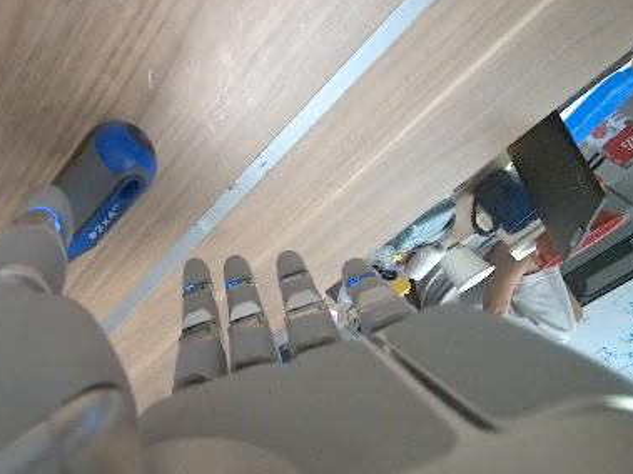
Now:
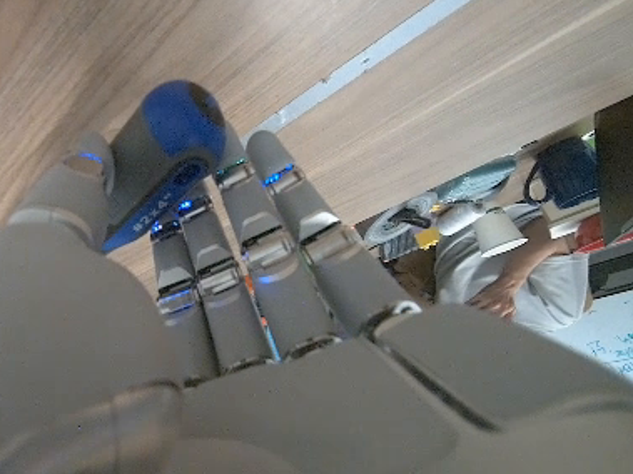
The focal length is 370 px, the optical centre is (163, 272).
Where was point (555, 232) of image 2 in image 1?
[517, 255]
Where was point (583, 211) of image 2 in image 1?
[534, 230]
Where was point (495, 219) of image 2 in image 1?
[458, 254]
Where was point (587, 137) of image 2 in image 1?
[509, 168]
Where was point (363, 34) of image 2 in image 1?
[252, 143]
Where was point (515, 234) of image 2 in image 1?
[481, 264]
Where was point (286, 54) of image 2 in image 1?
[185, 175]
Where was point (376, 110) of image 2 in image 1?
[293, 199]
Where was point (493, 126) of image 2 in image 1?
[411, 186]
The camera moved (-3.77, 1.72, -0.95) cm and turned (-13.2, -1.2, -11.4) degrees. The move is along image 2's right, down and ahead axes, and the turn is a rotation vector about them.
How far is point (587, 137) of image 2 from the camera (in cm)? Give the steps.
Match in image 1: (509, 168)
Lens distortion: small, but non-square pixels can throw off triangulation
Depth by eye ≈ 67.6 cm
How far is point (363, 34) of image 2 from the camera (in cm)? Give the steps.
Match in image 1: (252, 143)
Lens distortion: small, but non-square pixels can throw off triangulation
Depth by eye ≈ 21.1 cm
